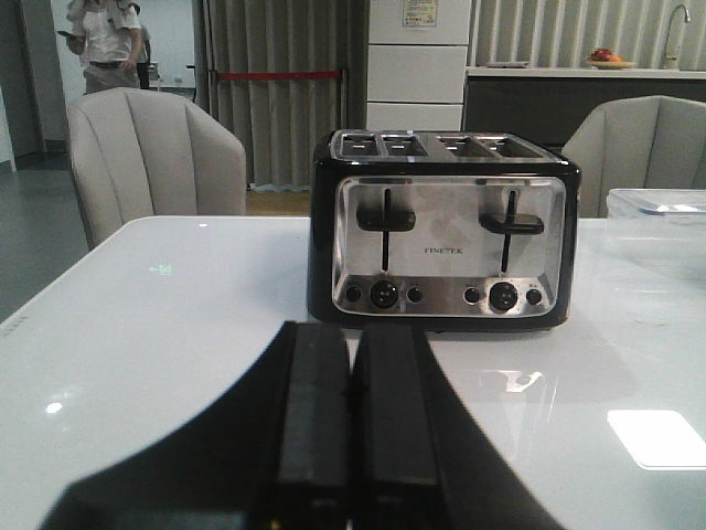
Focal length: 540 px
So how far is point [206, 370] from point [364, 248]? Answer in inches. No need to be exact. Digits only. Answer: 7
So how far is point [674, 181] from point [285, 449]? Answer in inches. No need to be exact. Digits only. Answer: 72
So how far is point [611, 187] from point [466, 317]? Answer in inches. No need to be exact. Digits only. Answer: 55
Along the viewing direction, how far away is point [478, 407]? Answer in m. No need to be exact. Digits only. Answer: 0.43
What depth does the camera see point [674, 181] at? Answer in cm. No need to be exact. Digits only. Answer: 162
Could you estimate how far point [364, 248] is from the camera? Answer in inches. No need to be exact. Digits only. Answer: 20
